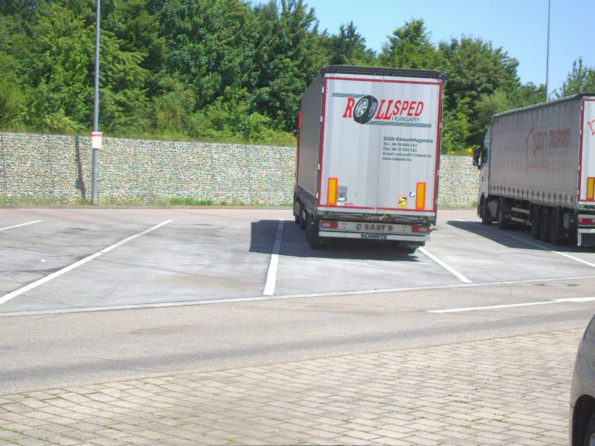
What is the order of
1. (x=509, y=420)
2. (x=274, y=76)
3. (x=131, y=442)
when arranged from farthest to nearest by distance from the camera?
1. (x=274, y=76)
2. (x=509, y=420)
3. (x=131, y=442)

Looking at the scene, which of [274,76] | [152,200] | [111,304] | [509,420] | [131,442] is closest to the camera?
[131,442]

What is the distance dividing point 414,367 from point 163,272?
12.2 metres

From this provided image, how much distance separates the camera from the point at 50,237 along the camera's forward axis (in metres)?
28.9

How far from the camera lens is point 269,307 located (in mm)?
17073

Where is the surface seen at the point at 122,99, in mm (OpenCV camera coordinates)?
(-7191, -5068, 52423)

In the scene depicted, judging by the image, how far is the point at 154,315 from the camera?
1562 cm

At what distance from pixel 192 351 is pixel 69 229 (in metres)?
21.2

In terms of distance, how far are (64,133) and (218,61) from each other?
11.5m

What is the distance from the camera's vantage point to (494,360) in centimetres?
1083

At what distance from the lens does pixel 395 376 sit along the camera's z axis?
9.79 meters

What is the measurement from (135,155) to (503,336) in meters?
37.8

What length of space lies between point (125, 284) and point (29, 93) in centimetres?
3101

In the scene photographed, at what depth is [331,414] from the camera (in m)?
8.15

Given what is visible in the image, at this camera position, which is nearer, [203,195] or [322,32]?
[203,195]

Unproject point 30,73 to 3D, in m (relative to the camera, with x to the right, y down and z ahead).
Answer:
(-11.02, -6.14, 52.55)

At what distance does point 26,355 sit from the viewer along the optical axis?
37.9 feet

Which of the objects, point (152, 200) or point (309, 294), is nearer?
point (309, 294)

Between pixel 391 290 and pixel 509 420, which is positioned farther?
pixel 391 290

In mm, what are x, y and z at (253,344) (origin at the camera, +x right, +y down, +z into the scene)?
(-436, 1186, 12510)

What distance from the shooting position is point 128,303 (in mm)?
17137

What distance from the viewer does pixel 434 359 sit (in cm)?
1068

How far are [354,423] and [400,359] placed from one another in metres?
2.81
